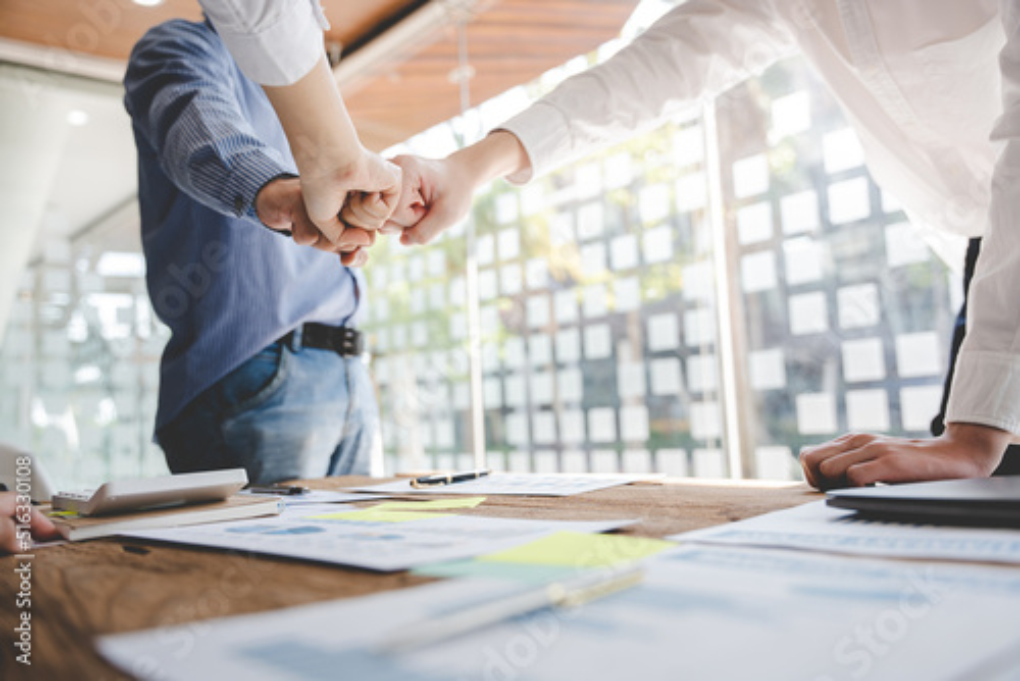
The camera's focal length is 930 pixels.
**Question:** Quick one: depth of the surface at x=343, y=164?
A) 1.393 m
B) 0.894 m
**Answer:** B

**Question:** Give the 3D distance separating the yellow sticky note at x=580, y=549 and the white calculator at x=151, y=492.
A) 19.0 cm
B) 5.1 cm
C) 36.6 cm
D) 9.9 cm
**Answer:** C

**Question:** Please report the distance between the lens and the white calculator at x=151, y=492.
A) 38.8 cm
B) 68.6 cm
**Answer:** B

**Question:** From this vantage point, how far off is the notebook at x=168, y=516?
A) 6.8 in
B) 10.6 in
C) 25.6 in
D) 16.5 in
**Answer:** C

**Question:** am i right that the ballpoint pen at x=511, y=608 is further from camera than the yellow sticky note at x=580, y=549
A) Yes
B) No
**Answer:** B

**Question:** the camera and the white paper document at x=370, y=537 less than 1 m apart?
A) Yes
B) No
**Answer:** A

